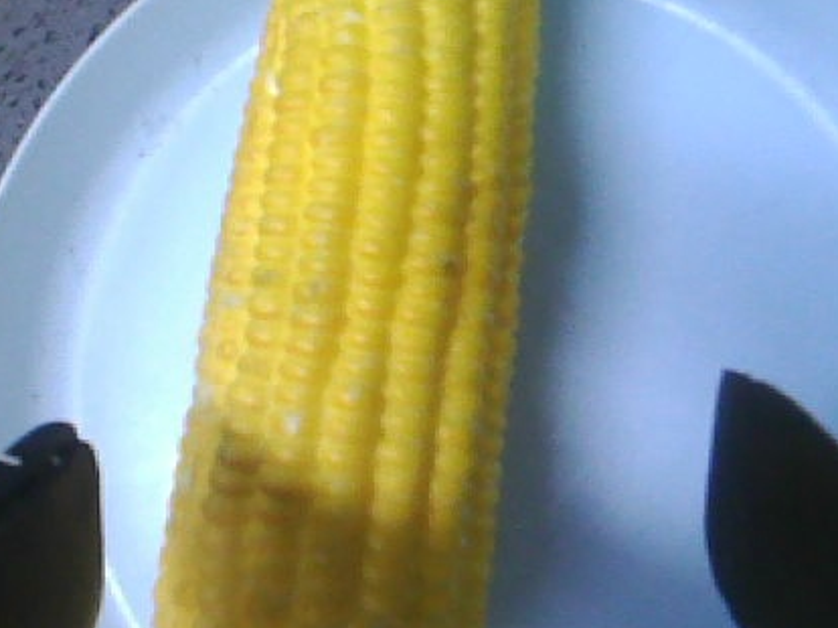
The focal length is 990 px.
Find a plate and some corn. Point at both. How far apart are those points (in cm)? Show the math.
Plate: at (776, 193), depth ≈ 17.2 cm
Corn: at (322, 598), depth ≈ 12.9 cm
Offset across the image ≈ 9.2 cm
Depth offset = 17.2 − 12.9 = 4.3 cm
Distance = √(offset across the image² + depth offset²) = √(9.2² + 4.3²) = 10.2 cm
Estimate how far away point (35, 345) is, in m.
0.196
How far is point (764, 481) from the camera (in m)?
0.102
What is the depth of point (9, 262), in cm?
19.5
